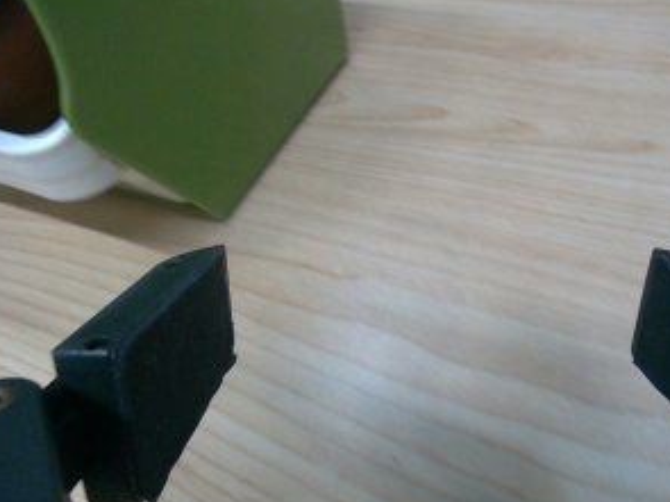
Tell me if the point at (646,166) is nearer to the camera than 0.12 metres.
No.

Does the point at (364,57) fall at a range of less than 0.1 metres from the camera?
No.

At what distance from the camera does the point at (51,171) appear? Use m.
0.138 metres.

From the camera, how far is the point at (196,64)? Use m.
0.159 metres.

